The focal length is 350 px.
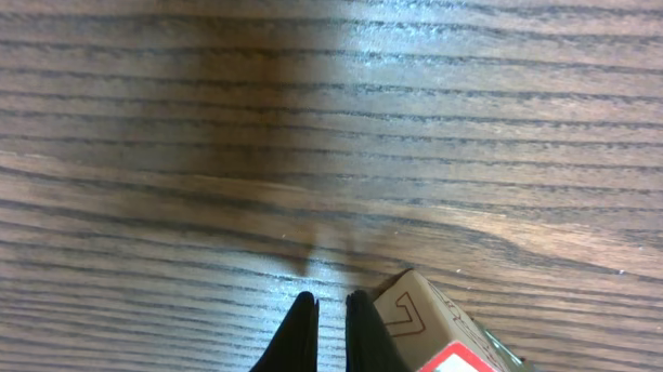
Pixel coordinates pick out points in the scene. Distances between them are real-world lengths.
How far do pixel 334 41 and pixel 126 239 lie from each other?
7.8cm

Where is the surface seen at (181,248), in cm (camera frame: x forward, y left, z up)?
(10.0, 4.3, -1.8)

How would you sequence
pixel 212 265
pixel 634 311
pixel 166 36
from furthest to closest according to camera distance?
1. pixel 634 311
2. pixel 212 265
3. pixel 166 36

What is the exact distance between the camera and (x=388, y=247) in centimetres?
10.7

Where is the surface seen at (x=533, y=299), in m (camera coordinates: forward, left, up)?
(0.119, -0.069, -0.038)

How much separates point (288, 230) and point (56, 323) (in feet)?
0.248

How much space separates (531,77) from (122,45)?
4.08 inches

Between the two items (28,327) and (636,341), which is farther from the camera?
(636,341)

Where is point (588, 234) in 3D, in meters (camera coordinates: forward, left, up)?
(0.113, -0.083, -0.015)

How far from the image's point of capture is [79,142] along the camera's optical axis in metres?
0.088

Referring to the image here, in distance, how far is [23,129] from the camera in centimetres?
8.5

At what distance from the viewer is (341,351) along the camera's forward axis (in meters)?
0.118

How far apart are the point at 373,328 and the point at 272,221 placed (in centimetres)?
4.2

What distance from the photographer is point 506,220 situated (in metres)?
0.108

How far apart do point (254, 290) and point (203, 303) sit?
0.016 m

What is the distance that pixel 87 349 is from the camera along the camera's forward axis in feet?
0.353

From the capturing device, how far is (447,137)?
0.319 ft

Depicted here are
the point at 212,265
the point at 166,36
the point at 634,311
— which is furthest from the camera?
the point at 634,311

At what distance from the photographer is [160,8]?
0.263 feet

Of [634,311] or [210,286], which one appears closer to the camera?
[210,286]

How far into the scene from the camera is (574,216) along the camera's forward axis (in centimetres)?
11.0

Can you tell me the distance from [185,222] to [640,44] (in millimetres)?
133

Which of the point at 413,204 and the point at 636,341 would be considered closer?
the point at 413,204
